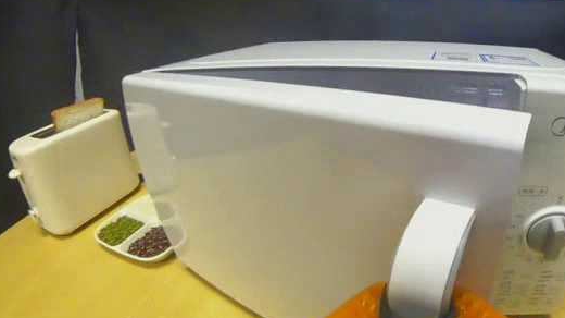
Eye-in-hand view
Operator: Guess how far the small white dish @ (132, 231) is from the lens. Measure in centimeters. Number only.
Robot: 46.9
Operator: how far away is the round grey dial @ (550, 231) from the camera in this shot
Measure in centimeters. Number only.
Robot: 16.7
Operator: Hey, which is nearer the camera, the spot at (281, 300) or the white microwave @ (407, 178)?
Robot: white microwave @ (407, 178)
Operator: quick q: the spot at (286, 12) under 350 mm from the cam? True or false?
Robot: false
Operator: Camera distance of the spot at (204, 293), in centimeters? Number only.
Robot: 34.3
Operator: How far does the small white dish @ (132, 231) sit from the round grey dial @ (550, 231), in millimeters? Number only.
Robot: 491
